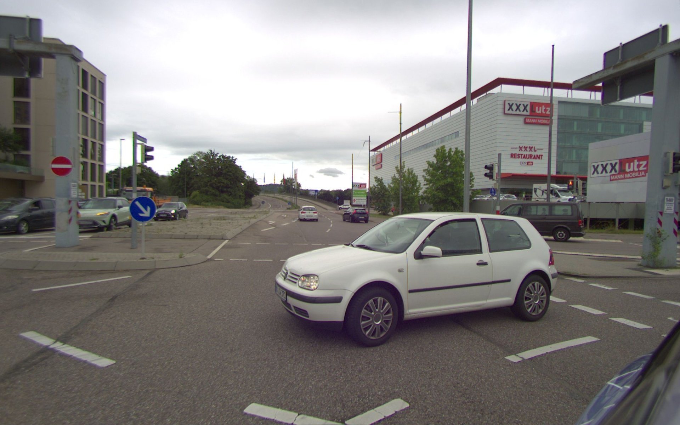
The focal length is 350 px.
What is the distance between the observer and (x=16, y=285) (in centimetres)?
599

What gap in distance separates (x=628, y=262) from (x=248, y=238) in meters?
12.9

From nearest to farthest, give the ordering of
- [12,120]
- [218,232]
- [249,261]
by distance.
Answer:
[249,261], [218,232], [12,120]

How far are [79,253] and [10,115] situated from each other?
56781 mm

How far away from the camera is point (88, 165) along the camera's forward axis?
57709 millimetres

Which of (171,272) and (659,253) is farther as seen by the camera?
(659,253)

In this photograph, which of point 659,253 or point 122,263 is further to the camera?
point 659,253

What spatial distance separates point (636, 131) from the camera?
22.5 meters

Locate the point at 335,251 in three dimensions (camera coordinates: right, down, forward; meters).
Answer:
(0.00, 0.54, 4.54)

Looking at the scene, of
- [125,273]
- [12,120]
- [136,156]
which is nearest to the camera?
[125,273]

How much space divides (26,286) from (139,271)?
184 cm

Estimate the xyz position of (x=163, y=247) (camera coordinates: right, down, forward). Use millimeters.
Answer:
(-5545, 1188, 11302)

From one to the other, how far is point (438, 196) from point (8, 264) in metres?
34.8

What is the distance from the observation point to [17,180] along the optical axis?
48.5 metres

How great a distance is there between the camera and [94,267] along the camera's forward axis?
7497 millimetres

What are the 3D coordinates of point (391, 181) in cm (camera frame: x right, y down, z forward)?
(801, -374, 5073)

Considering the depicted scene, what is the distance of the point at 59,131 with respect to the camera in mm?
49683

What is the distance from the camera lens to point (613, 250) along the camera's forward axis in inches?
513

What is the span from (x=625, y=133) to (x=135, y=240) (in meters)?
29.0

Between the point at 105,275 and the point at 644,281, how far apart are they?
11.3m

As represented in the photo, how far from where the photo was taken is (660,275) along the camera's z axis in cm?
848

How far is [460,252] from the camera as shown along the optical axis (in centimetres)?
433

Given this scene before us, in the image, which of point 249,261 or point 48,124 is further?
point 48,124
